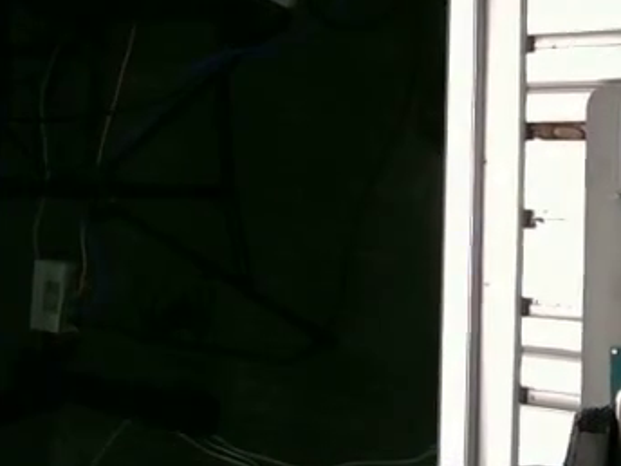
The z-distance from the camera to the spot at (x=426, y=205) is 1.112 meters.
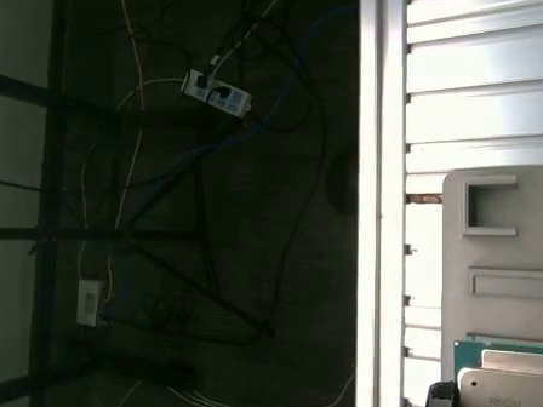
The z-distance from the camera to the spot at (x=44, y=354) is 1.490 meters.
